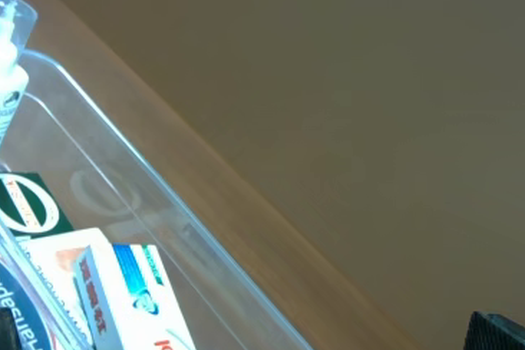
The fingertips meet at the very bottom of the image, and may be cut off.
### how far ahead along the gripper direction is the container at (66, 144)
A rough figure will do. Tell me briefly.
Approx. 25 cm.

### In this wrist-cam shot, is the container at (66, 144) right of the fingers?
No

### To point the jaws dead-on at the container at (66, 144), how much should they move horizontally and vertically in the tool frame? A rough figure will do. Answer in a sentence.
It's 14 cm left and 6 cm down in the gripper's frame.

